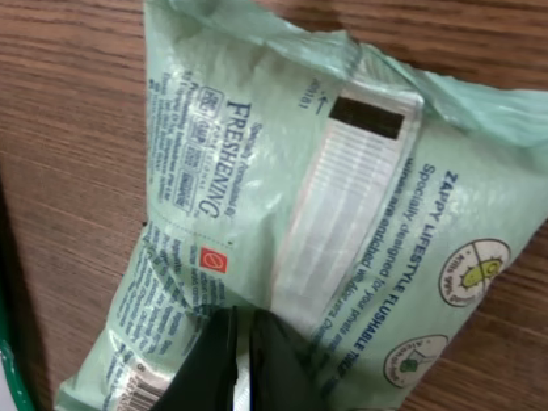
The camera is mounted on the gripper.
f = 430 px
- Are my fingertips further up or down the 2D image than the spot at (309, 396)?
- Up
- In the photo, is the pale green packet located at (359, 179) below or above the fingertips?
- Above
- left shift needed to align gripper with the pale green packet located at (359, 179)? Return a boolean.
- False
